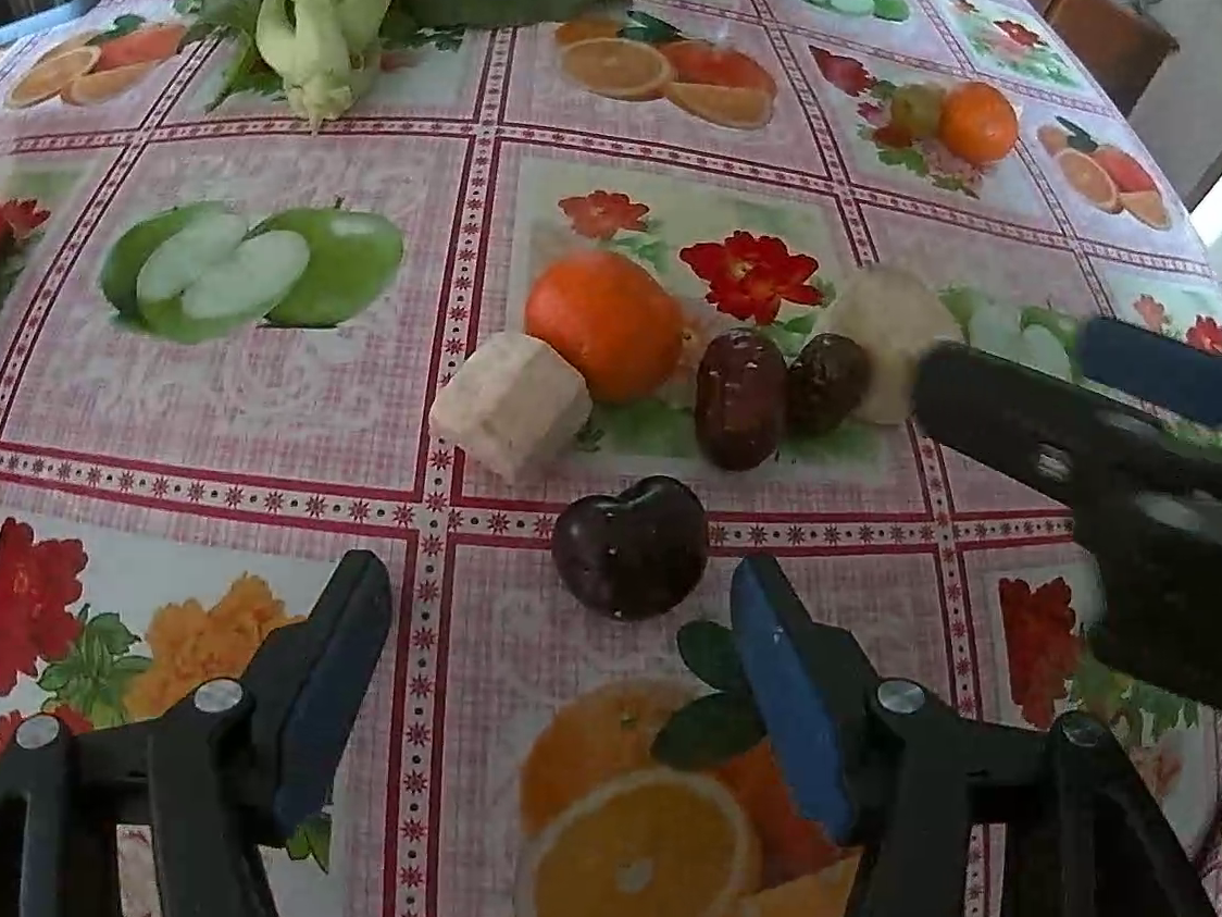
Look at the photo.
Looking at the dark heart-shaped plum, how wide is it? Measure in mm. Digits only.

29

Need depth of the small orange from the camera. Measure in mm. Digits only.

219

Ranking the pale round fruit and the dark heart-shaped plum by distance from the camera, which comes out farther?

pale round fruit

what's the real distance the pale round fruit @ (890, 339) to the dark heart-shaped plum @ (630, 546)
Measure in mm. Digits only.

76

